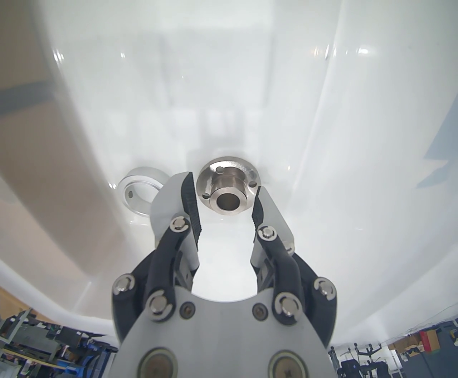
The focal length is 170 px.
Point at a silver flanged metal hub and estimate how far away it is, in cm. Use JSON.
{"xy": [229, 178], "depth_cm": 12.9}
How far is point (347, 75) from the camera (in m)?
0.10
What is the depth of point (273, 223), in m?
0.10
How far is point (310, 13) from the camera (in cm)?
8.5
